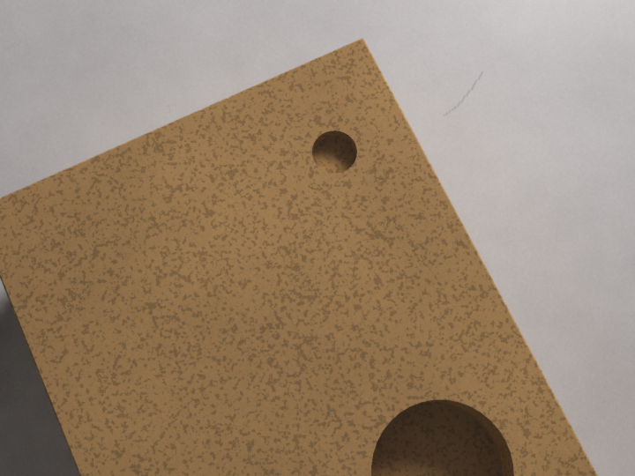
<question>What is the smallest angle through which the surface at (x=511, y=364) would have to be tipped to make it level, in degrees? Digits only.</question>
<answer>0</answer>
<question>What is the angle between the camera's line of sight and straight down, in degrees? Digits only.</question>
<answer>13</answer>
